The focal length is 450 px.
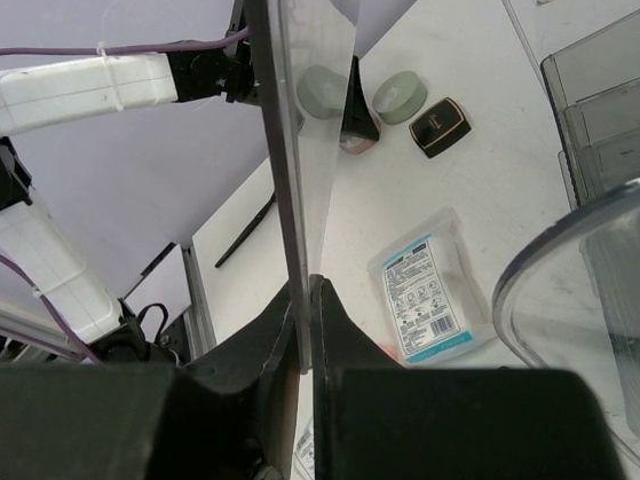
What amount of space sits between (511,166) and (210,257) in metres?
0.52

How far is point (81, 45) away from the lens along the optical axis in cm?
66.9

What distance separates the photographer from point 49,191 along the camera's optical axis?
0.77 m

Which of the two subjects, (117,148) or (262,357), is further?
(117,148)

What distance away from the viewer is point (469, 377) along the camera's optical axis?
3.3cm

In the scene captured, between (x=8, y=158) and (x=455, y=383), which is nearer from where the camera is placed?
(x=455, y=383)

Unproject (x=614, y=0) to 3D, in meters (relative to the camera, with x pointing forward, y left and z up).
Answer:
(0.492, -0.332, 0.270)

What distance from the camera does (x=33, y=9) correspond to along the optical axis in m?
0.63

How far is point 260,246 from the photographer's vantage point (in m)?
0.70

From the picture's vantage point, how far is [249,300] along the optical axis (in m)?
0.65

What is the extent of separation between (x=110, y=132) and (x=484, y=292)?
0.65 m

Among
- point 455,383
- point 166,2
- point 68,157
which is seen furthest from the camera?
point 68,157

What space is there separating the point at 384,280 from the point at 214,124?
1.640 feet

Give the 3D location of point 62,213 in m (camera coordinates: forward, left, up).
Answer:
(0.800, 0.458, 0.047)

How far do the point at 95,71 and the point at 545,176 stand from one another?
46.3cm

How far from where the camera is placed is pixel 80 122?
0.73 meters

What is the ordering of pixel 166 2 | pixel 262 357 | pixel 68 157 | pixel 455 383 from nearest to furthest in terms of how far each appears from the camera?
pixel 455 383 < pixel 262 357 < pixel 166 2 < pixel 68 157

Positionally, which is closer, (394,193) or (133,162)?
(394,193)

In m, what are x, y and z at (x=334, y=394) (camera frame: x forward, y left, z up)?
(0.033, -0.001, -0.011)

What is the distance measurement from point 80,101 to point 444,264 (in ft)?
1.30

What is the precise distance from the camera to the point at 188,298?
76.4cm

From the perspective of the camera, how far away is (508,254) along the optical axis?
42.2 centimetres

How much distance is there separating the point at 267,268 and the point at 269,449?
609 millimetres
